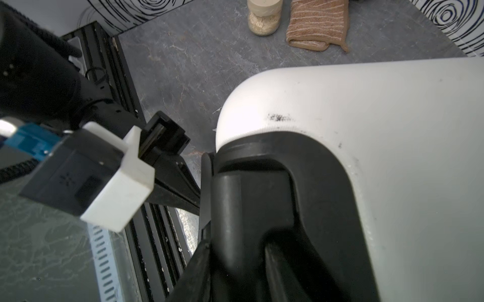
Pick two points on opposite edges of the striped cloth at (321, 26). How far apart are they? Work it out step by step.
True size ≈ 13.8 cm
Edges: (288, 26), (348, 26)
Size in pixels = 348 − 288 = 60 px
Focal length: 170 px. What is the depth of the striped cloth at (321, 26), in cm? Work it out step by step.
Depth = focal length × true size ÷ size in pixels = 170 × 13.8 ÷ 60 = 39.1 cm
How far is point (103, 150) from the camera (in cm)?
8.6
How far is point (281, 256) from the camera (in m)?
0.066
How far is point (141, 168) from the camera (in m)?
0.101
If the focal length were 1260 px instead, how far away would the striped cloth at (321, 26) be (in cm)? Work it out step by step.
Depth = focal length × true size ÷ size in pixels = 1260 × 13.8 ÷ 60 = 289.8 cm
